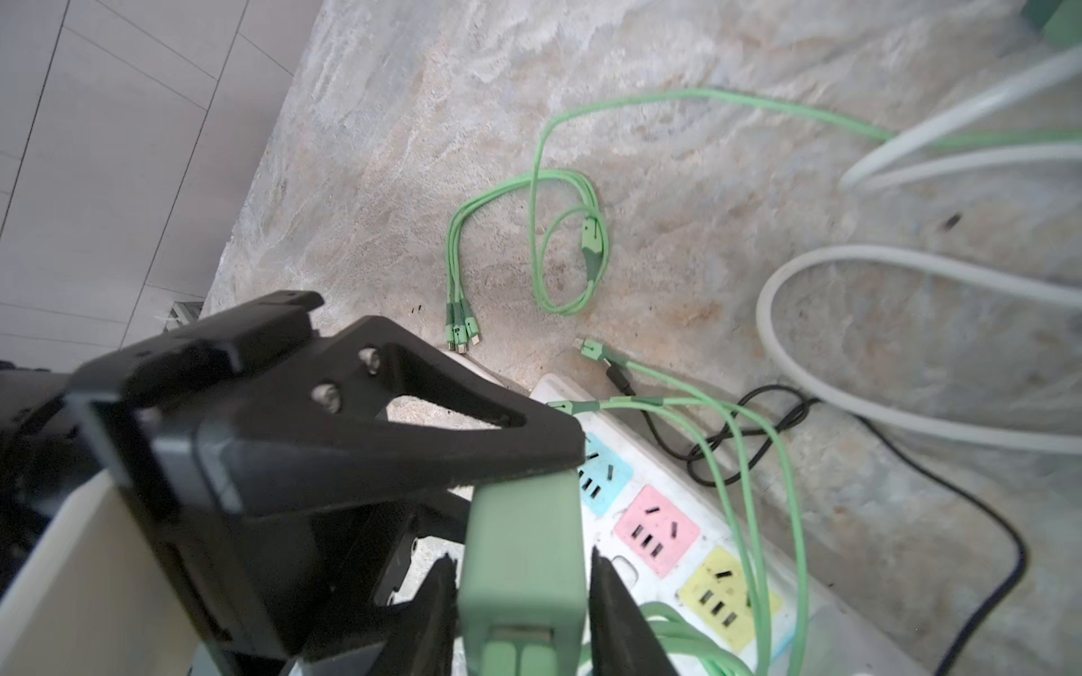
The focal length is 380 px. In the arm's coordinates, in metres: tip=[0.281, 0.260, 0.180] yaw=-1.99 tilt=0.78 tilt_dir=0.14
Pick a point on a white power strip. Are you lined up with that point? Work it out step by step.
White power strip: pixel (673, 486)
Spot straight below the gripper: (516, 582)
Gap right in the picture ≈ 0.024 m
Gap up in the picture ≈ 0.007 m
Picture right, in the arm's axes = (cos(yaw), sin(yaw)) = (cos(-1.99), sin(-1.99)) = (-0.407, -0.913)
Picture up, in the arm's axes = (-sin(yaw), cos(yaw)) = (0.913, -0.407)
Move = gap right · picture right + gap up · picture up = 0.024 · (-0.407, -0.913) + 0.007 · (0.913, -0.407) = (-0.003, -0.025) m
Goal = tip + move = (0.281, 0.260) + (-0.003, -0.025) = (0.278, 0.235) m
Distance to move = √((-0.003)² + (-0.025)²) = 0.025 m
Lined up (within 0.02 m)? 0.025 ≥ 0.02, so no
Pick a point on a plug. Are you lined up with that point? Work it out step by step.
Plug: pixel (520, 545)
Spot straight below the gripper: (516, 582)
Gap right in the picture ≈ 0.011 m
Gap up in the picture ≈ 0.012 m
Picture right, in the arm's axes = (cos(yaw), sin(yaw)) = (cos(-1.99), sin(-1.99)) = (-0.407, -0.913)
Picture up, in the arm's axes = (-sin(yaw), cos(yaw)) = (0.913, -0.407)
Move = gap right · picture right + gap up · picture up = 0.011 · (-0.407, -0.913) + 0.012 · (0.913, -0.407) = (0.006, -0.015) m
Goal = tip + move = (0.281, 0.260) + (0.006, -0.015) = (0.287, 0.245) m
Distance to move = √(0.006² + (-0.015)²) = 0.016 m
Lined up (within 0.02 m)? 0.016 < 0.02, so yes
